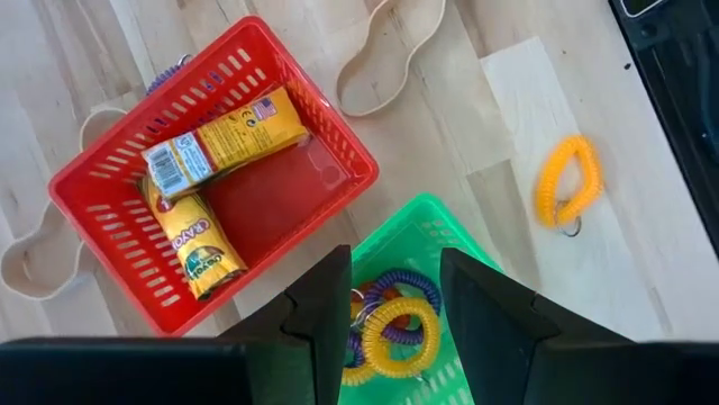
> How far do I need to slide sideways to line up with the green basket at [427, 243]?
1: right: 33 mm
2: left: 33 mm
1
> Please tell me the depth of the green basket at [427, 243] as seen from the camera.
1: 245 mm
2: 393 mm
1
